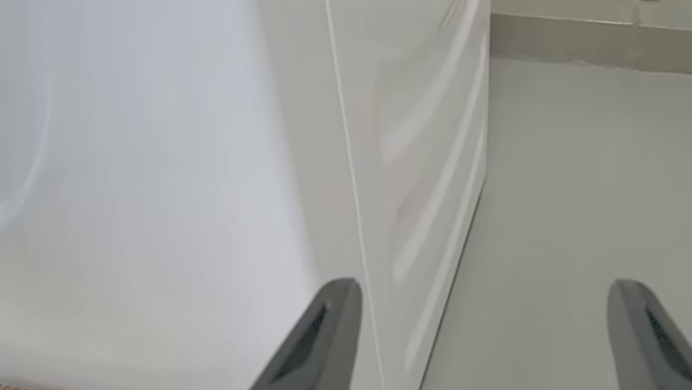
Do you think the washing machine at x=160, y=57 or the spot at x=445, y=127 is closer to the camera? The washing machine at x=160, y=57.
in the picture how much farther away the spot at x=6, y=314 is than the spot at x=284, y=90 Around 14.7 cm.
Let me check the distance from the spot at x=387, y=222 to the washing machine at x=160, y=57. Around 16.8 cm.
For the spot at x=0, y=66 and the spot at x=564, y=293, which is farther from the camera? The spot at x=564, y=293.
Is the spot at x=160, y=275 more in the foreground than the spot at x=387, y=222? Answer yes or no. Yes.
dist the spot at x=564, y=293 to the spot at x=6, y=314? Around 43.9 cm.
